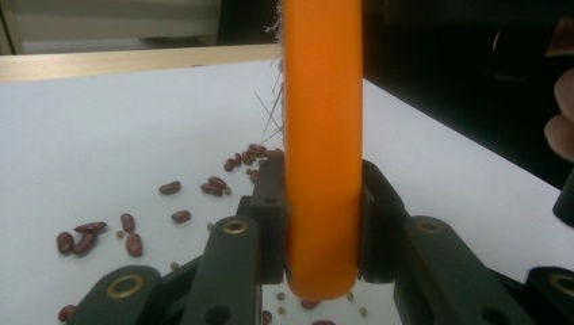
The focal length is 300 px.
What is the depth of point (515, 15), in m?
0.079
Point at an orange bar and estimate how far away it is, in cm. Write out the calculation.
Pixel: (322, 156)
Opposite edges: (284, 150), (362, 150)
Apparent span = 362 - 284 = 78 px
Real span: about 2.2 cm
Distance from the camera = focal length * real span / apparent span = 300 * 2.2 / 78 = 8.5 cm
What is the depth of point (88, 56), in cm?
37.5
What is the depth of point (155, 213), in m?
0.202
